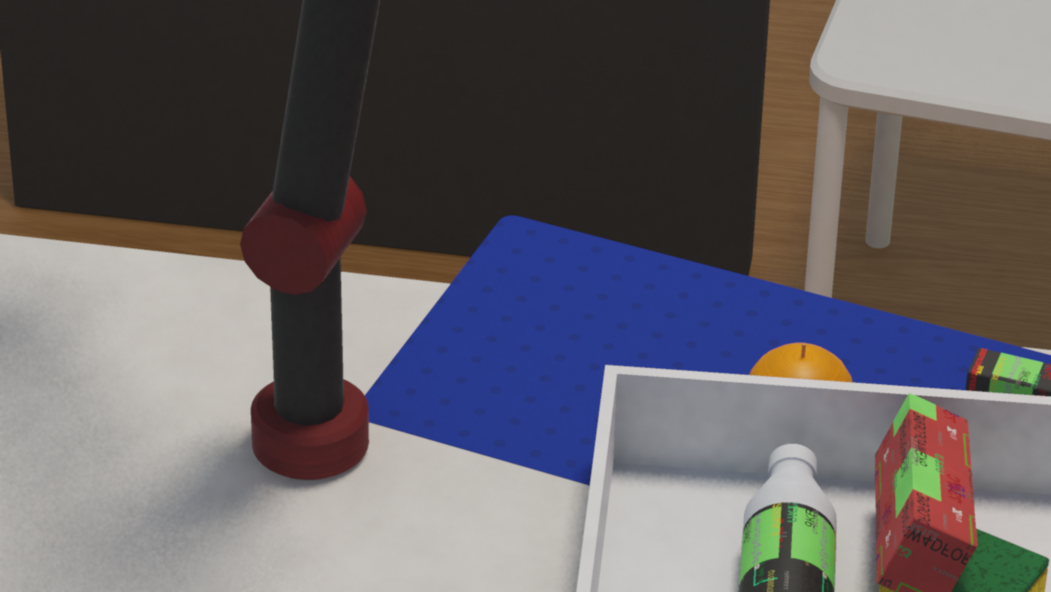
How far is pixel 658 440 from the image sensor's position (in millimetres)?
2073

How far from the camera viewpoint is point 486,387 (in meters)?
2.154

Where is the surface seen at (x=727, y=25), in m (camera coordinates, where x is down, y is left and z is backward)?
(-0.287, -0.214, -3.467)

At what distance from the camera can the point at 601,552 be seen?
200.4 cm

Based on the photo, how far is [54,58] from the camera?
3.636m

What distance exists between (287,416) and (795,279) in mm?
1682

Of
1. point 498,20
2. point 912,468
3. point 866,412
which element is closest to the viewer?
point 912,468

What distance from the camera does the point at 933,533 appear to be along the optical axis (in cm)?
185.5

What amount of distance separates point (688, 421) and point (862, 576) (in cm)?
15.1

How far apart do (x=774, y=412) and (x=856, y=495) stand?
76 millimetres

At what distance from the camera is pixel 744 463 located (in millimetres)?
2078

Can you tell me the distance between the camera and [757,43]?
3.474 m

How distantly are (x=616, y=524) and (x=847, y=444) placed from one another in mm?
155

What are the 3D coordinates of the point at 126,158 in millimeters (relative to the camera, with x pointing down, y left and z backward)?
(-156, 452, -3700)

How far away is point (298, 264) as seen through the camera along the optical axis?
1.976 metres

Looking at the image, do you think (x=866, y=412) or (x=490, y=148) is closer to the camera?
(x=866, y=412)

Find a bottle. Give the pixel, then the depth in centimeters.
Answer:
[789,529], 195.0 centimeters
